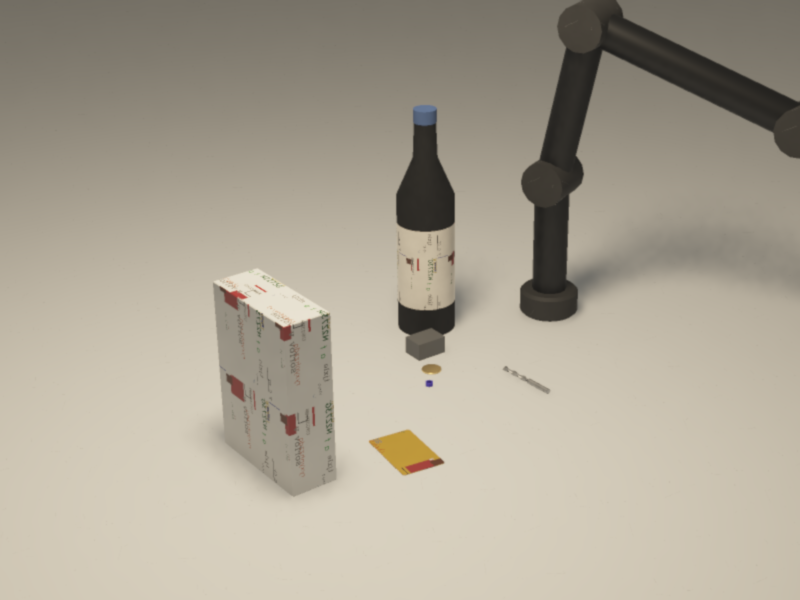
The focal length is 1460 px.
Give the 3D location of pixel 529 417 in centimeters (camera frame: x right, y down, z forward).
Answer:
(15.3, 13.9, 172.5)

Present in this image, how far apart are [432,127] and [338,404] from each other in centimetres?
36.5

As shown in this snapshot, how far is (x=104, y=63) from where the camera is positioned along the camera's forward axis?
311.0 centimetres

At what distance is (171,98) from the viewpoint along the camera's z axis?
287.9 centimetres

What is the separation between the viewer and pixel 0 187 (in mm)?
2445

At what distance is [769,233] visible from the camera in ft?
7.274

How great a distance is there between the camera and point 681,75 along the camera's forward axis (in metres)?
1.760

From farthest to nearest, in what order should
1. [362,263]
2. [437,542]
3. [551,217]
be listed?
[362,263] > [551,217] > [437,542]

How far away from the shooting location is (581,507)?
1551 millimetres

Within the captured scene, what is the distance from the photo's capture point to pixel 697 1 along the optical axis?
3517mm

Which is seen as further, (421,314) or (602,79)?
(602,79)

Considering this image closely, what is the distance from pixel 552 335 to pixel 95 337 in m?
0.603

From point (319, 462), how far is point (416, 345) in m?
0.315

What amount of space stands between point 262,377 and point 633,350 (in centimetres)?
54.8

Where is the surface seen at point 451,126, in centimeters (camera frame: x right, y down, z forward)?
(9.5, -32.0, 269.7)

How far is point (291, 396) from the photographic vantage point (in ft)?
5.010
